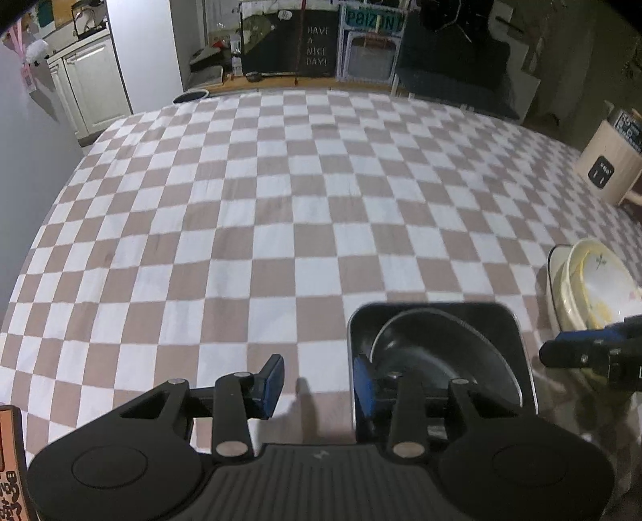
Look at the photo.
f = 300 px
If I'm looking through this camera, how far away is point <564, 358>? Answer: roughly 6.4 inches
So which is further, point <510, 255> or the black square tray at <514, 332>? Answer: point <510, 255>
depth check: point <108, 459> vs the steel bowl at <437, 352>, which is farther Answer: the steel bowl at <437, 352>
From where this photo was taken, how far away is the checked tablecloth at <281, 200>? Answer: roughly 11.8 inches
